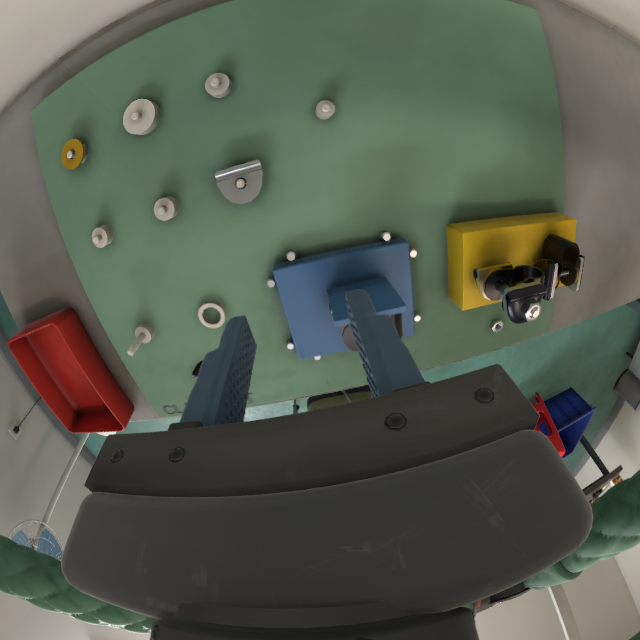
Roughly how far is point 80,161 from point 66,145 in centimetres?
2.4

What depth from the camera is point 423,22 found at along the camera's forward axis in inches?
5.55

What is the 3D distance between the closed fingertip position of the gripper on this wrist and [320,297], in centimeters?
9.1

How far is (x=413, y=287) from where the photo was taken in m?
0.257

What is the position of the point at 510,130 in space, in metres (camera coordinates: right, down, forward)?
(0.168, -0.167, 0.187)

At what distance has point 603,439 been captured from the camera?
7.019 feet

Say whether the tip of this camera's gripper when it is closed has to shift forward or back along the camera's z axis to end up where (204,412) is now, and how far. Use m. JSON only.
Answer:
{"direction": "back", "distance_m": 0.063}

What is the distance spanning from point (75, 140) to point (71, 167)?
0.023 metres

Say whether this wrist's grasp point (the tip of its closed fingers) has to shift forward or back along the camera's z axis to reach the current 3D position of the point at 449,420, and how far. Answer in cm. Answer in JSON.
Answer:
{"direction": "back", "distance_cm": 9.8}

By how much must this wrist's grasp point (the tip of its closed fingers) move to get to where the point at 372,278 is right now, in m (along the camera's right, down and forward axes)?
(0.053, -0.033, 0.083)

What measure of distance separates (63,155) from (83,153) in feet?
0.078

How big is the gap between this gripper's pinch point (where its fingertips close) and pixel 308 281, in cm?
8.6

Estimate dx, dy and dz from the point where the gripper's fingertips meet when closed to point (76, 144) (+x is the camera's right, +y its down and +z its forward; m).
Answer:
(-0.187, -0.143, 0.002)

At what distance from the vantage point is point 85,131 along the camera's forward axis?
0.525 ft

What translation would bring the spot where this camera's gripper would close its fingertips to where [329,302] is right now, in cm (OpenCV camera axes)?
(1.8, -1.3, 7.7)

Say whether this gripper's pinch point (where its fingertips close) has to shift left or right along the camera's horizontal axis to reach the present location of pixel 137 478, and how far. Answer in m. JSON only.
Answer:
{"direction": "left", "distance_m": 0.032}

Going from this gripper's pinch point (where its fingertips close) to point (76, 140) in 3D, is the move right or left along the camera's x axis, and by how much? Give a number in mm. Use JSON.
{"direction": "left", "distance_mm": 187}

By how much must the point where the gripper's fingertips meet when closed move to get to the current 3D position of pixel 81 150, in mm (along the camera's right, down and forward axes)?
(-182, -137, 6)

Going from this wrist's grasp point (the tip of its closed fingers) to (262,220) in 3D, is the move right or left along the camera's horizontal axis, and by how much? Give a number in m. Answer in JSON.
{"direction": "left", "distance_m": 0.034}

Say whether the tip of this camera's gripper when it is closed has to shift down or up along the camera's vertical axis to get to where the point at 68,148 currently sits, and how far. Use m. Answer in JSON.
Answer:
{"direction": "up", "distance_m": 0.142}
